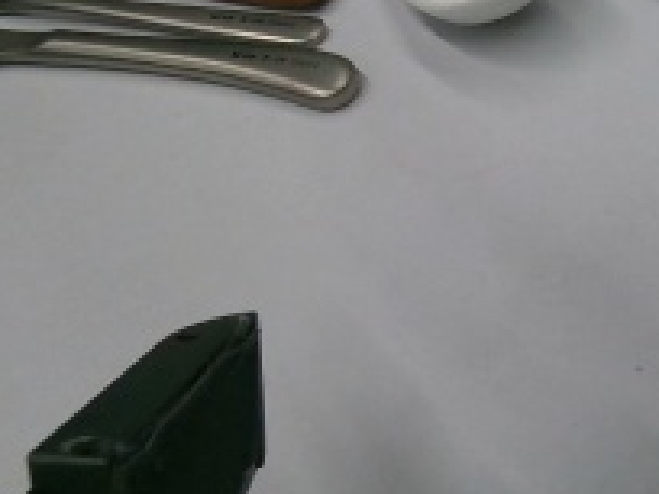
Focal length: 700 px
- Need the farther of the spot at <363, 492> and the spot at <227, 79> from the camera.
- The spot at <227, 79> is the farther one.
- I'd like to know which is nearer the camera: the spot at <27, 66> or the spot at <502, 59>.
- the spot at <502, 59>
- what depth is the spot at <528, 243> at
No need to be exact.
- Its depth is about 15 centimetres.
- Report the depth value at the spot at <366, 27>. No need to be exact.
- 22 centimetres or so.
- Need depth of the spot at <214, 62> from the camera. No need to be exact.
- Around 22 centimetres.
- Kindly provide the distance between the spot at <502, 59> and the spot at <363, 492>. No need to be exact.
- 12 centimetres or so.
